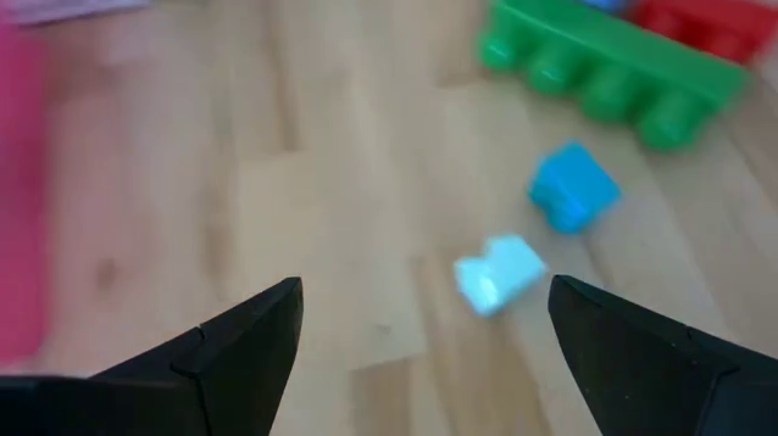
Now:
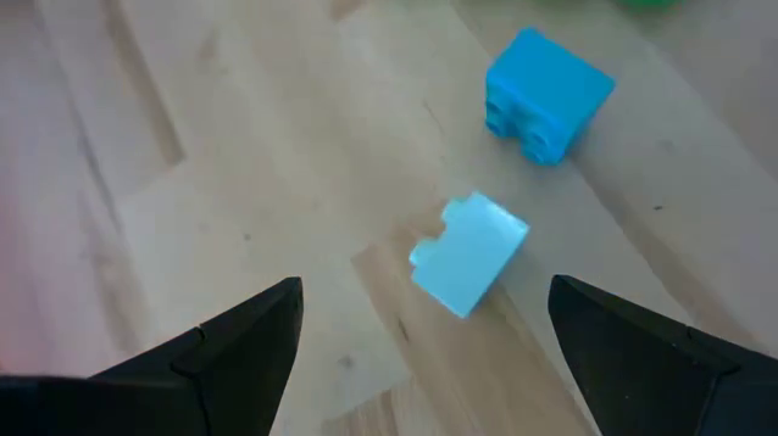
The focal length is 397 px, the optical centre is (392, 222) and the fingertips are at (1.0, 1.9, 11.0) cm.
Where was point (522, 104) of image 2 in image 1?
[558, 187]
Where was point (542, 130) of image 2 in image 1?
[565, 207]
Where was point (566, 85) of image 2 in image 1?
[590, 185]
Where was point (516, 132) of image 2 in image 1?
[549, 205]
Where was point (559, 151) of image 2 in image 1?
[574, 225]
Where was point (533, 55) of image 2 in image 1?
[572, 160]
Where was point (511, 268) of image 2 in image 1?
[523, 297]
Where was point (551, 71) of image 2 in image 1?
[583, 174]
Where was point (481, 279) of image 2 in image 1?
[505, 291]
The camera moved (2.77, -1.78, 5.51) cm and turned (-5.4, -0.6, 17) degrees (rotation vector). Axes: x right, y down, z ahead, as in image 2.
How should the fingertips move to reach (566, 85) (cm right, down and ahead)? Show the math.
In image 1: (590, 185)
Lens distortion: small
Without the rotation = (590, 185) rotated by (5.4, 0.6, -17) degrees = (574, 88)
Shift in x = 574 − 566 = 8 px, too small to triangulate
Estimated depth ≈ 11.2 cm
Right of the camera = (x − centre x) × depth ÷ focal length = (566 − 392) × 11.2 ÷ 397 = 4.9 cm
Down from the camera = (y − centre y) × depth ÷ focal length = (85 − 222) × 11.2 ÷ 397 = -3.9 cm
Offset = (right, down, depth) − fingertips = (4.9, -3.9, 11.2) − (1.0, 1.9, 11.0) = (3.9, -5.8, 0.2) cm
Between the fingers? no
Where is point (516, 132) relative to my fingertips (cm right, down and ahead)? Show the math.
In image 1: (549, 205)
Lens distortion: small
Without the rotation = (549, 205) rotated by (5.4, 0.6, -17) degrees = (538, 121)
Shift in x = 538 − 516 = 22 px
Pixels from centre = 538 − 392 = 146 px
Depth = (focal length × move right − pixels from centre × move ahead) ÷ shift = (397 × 2.77 − 146 × 5.51) ÷ 22 = (1099.69 − 804.46) ÷ 22 = 295.23 ÷ 22 = 13.4 cm
Right of the camera = (x − centre x) × depth ÷ focal length = (516 − 392) × 13.4 ÷ 397 = 4.2 cm
Down from the camera = (y − centre y) × depth ÷ focal length = (132 − 222) × 13.4 ÷ 397 = -3.0 cm
Offset = (right, down, depth) − fingertips = (4.2, -3.0, 13.4) − (1.0, 1.9, 11.0) = (3.2, -4.9, 2.4) cm
Between the fingers? no
